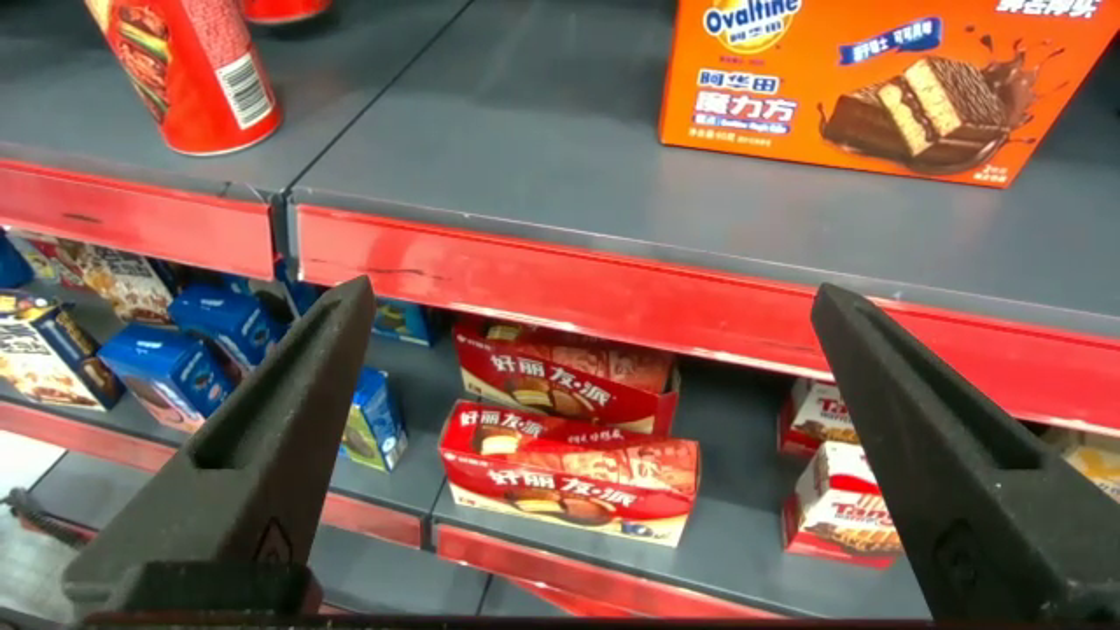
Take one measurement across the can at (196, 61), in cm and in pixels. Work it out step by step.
Actual span ~ 6.9 cm
Edge pixels: (133, 87), (250, 40)
Apparent span = sqrt((250 - 133)**2 + (87 - 40)**2) = 126 px
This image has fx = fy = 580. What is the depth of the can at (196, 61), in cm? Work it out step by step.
Distance from the camera = focal length * actual span / apparent span = 580 * 6.9 / 126 = 31.8 cm
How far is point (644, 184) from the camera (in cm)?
30.0
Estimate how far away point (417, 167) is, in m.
0.317
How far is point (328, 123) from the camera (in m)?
0.354
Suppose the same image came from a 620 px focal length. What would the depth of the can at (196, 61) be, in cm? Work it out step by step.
Distance from the camera = focal length * actual span / apparent span = 620 * 6.9 / 126 = 34.0 cm
